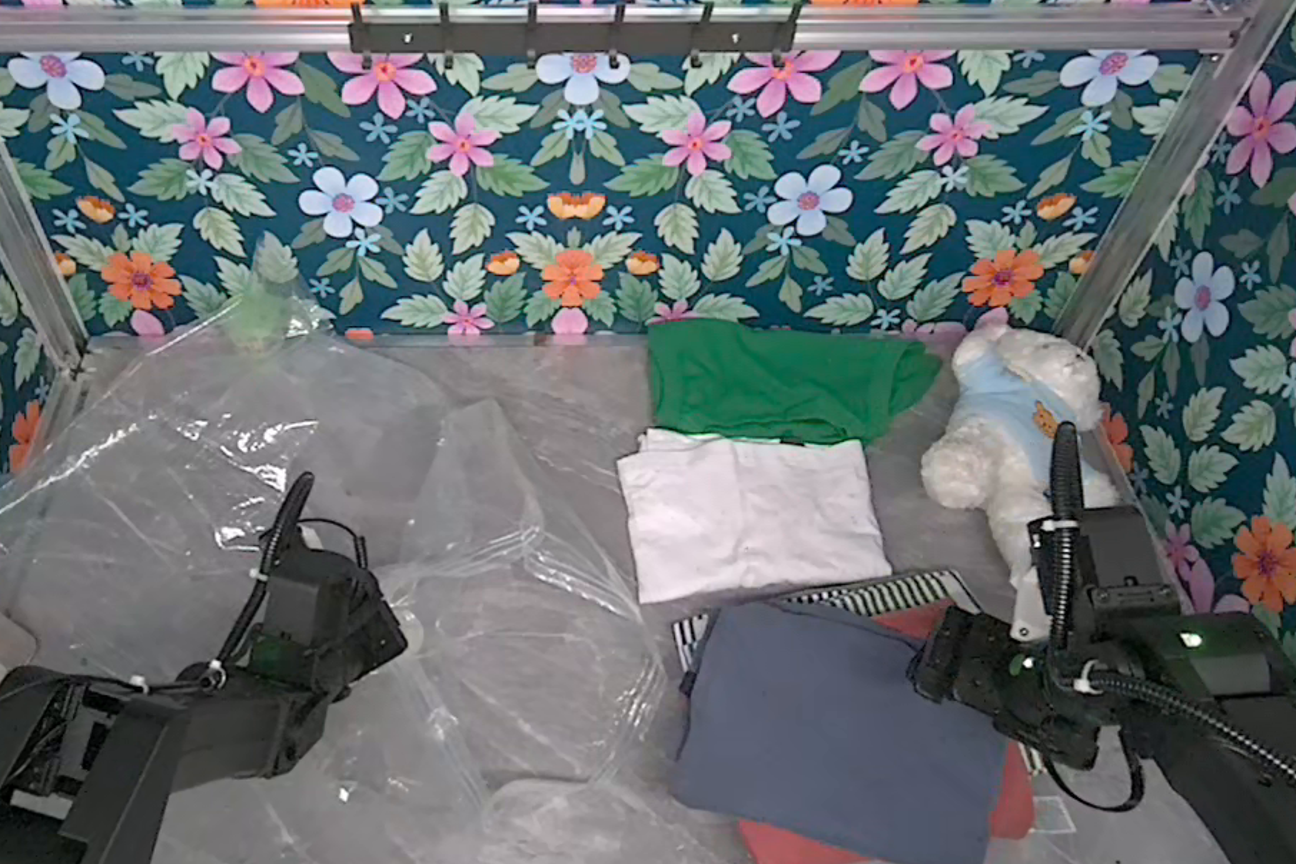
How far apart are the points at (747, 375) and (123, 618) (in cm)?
69.8
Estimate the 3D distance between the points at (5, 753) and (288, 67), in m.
0.712
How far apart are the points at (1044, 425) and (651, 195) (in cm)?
45.9
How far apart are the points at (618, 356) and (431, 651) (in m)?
0.436
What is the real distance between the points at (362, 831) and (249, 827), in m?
0.095
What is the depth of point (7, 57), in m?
0.982
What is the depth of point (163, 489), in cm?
103.8
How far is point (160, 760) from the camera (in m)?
0.495
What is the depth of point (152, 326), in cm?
126.1
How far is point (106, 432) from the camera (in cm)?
112.6
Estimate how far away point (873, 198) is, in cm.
112.0
